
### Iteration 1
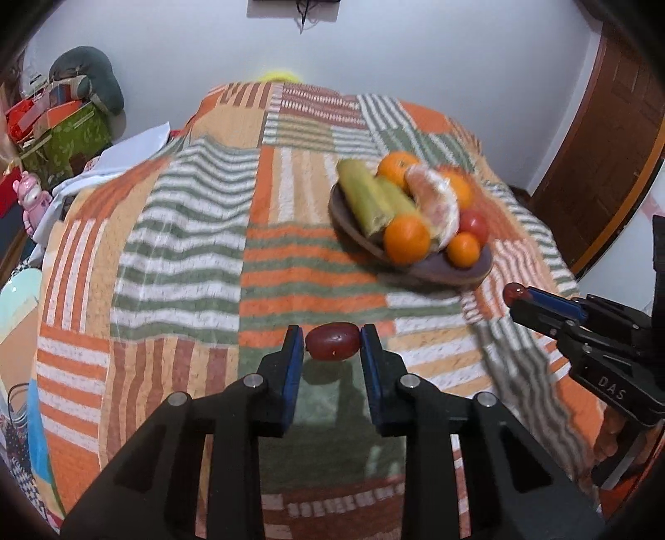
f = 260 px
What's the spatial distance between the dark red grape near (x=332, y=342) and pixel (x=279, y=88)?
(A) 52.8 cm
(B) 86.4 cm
A


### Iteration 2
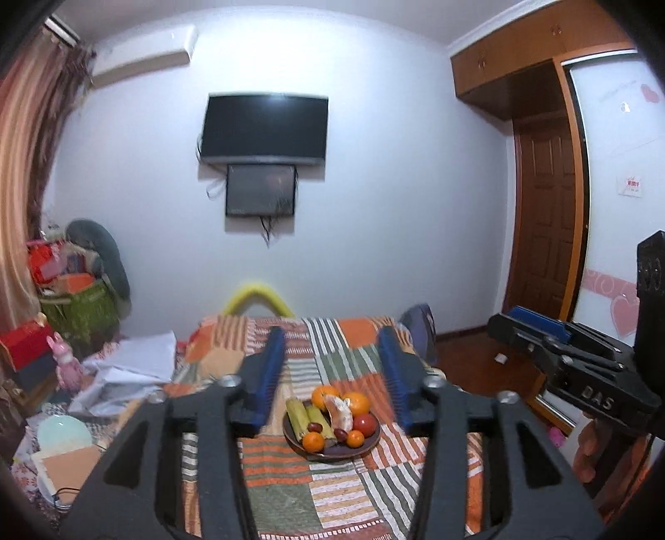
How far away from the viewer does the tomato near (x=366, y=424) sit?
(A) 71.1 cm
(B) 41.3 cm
B

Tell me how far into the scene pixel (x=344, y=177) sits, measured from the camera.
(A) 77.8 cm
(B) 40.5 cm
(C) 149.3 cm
C

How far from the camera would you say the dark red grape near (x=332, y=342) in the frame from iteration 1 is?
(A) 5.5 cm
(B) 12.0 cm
B

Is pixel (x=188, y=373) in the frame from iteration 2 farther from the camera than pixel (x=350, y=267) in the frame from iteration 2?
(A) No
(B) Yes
A

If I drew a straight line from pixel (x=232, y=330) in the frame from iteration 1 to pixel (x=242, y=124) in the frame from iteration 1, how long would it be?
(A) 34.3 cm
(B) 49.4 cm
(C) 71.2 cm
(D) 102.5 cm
A

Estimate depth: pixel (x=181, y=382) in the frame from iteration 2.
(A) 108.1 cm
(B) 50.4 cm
B

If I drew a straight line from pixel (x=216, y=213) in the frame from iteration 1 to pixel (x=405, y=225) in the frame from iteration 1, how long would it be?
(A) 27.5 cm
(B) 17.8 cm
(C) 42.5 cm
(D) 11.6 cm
B

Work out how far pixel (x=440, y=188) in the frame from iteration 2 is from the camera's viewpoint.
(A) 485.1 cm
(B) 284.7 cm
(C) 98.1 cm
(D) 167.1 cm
D

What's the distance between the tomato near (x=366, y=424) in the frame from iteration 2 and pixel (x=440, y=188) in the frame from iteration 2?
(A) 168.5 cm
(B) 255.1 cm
A

